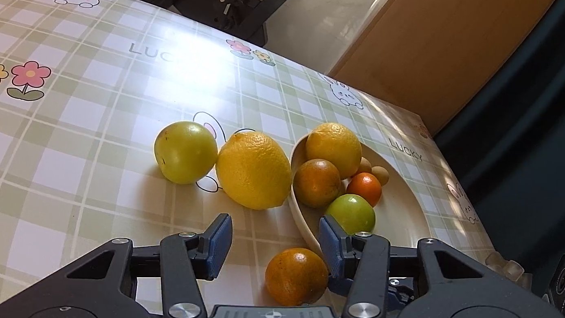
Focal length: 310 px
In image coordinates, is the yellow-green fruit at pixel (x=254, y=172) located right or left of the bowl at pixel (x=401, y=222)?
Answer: left
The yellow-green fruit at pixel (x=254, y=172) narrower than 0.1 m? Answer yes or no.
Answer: Yes
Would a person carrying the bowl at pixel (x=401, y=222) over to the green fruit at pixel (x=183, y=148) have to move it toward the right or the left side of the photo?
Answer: left
